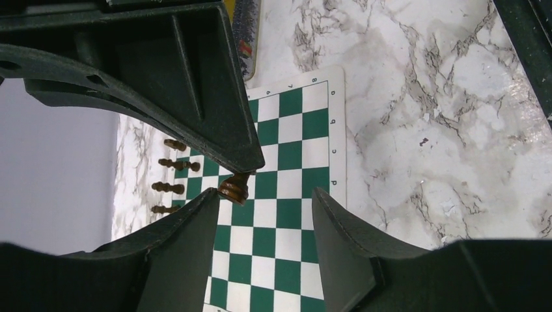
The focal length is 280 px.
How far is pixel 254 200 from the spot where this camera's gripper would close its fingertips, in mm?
243

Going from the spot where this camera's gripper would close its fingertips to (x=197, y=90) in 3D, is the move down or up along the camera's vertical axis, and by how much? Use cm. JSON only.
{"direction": "up", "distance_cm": 5.2}

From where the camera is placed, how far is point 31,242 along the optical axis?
1.627 feet

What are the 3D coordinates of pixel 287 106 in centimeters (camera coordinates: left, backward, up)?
(-1.2, -38.7, 7.3)

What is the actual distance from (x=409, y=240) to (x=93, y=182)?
62.5cm

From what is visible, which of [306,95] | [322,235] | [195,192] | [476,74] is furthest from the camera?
[195,192]

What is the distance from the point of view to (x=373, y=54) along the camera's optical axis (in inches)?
13.03

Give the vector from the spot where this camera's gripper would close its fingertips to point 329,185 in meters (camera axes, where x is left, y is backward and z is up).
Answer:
(-0.067, -0.181, -0.012)

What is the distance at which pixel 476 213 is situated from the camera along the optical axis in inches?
9.73

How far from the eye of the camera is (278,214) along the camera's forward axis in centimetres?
36.2

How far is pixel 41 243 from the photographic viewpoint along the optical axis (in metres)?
0.51

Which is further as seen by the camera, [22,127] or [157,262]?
[22,127]

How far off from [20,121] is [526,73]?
0.76 metres

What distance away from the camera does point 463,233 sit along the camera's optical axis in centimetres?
25.0

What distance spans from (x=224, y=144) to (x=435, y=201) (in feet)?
0.73

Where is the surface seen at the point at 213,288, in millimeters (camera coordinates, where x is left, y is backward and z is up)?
(92, -400, -184)

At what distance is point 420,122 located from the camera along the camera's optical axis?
288 mm

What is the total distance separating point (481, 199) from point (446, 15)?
0.633ft

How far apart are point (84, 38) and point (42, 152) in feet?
1.88

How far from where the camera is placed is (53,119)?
576 millimetres

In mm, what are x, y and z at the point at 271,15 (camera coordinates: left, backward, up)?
(11, -441, 227)

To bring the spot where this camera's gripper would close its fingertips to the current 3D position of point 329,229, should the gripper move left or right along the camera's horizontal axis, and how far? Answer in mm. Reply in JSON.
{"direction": "right", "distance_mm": 25}

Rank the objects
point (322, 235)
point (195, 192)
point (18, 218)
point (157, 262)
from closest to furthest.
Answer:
point (157, 262), point (322, 235), point (195, 192), point (18, 218)

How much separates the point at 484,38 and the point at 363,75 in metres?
0.12

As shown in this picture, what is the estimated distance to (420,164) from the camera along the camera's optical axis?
0.28 m

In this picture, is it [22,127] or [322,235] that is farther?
[22,127]

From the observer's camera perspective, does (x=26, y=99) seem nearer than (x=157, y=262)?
No
